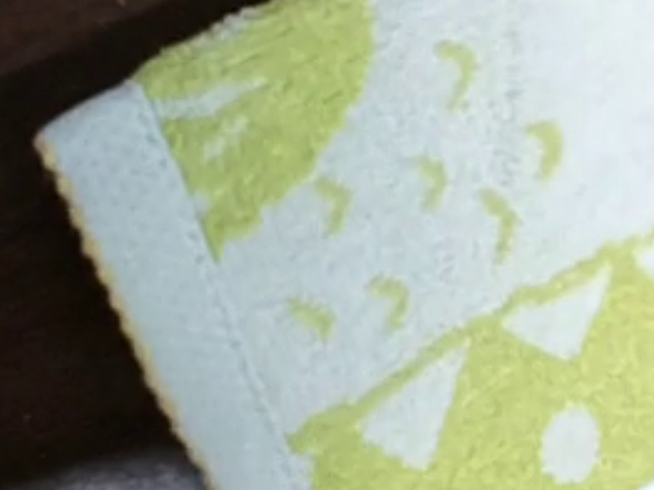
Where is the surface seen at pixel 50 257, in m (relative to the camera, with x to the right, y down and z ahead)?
(-0.041, 0.002, 0.121)

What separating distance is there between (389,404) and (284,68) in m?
0.057

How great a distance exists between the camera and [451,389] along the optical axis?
0.462ft

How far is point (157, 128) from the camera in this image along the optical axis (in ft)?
0.389

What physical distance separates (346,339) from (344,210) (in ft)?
0.069

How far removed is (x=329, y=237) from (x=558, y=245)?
4.2 cm

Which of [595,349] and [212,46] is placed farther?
[595,349]

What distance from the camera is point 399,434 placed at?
0.456 ft

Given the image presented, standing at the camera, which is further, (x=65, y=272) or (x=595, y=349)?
(x=595, y=349)

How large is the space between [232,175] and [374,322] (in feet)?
0.109

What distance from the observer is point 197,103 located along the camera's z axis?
0.393 ft

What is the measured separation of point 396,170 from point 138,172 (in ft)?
0.131

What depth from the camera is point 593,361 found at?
5.91 inches

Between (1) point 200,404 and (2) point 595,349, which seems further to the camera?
(2) point 595,349

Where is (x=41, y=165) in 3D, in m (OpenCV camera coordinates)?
(-0.042, -0.012, 0.118)

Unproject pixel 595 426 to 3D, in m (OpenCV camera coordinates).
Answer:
(0.052, 0.034, 0.153)

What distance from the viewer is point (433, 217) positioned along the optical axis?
5.29 inches

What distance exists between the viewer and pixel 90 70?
0.386 ft

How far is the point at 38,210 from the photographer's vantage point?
119 mm

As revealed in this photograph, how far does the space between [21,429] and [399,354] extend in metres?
0.063

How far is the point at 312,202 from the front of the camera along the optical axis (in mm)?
128
